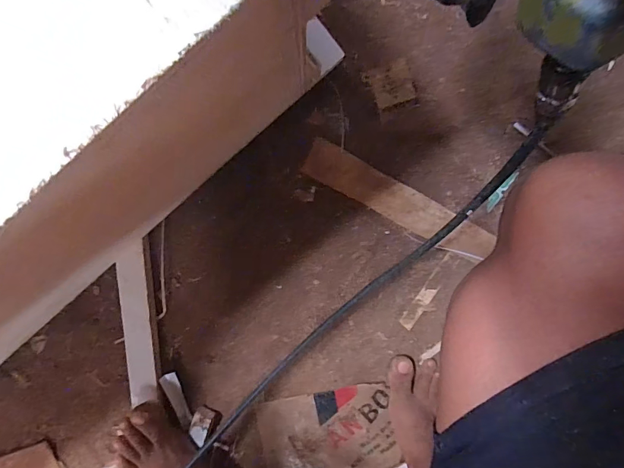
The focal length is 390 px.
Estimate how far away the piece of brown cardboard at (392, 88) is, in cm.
43.3
